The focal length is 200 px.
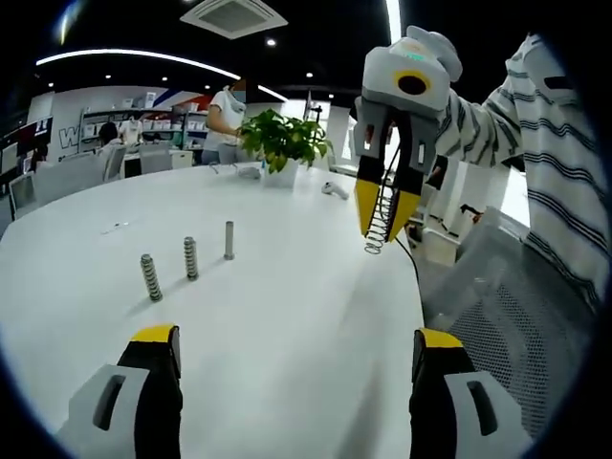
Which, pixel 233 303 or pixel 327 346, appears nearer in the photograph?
pixel 327 346

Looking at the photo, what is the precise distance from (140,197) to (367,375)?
0.71m

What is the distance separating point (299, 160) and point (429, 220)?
4.75 m

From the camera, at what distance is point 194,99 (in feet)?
14.30

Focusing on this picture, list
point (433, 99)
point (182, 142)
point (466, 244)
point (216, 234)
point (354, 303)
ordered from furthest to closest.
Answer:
point (182, 142)
point (466, 244)
point (216, 234)
point (354, 303)
point (433, 99)

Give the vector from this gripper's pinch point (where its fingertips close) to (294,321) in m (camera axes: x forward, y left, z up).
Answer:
(0.097, 0.012, -0.034)

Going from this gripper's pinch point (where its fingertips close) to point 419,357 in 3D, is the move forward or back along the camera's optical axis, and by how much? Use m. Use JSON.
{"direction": "back", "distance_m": 0.042}

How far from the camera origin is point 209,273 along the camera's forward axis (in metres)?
0.26

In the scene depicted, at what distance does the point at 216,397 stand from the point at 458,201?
509.2 cm

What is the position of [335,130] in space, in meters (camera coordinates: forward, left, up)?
(5.367, -1.003, 3.210)

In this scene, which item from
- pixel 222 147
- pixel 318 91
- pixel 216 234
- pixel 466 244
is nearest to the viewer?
pixel 216 234

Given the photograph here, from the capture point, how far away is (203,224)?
396 mm

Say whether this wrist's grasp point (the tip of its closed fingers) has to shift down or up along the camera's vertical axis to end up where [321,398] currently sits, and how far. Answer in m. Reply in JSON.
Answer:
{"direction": "down", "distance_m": 0.077}

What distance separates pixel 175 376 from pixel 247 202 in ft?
1.81

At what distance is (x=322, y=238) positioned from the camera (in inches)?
16.90

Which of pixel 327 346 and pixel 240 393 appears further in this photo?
pixel 327 346

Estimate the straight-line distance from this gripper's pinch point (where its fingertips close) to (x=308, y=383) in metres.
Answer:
0.07

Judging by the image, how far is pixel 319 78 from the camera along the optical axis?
399.2cm

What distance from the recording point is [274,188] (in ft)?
2.64

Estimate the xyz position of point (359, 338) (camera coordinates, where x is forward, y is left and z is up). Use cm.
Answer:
(20.1, -6.5, -11.1)

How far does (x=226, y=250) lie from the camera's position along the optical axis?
0.29 metres

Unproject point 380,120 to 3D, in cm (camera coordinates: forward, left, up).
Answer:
(15.0, -7.1, 10.6)

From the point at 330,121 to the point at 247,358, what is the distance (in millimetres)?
6393

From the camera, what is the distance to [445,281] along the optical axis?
260 millimetres

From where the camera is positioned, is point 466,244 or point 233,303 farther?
point 466,244

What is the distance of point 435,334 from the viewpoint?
0.279ft

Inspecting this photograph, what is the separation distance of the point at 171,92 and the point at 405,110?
6.64 m
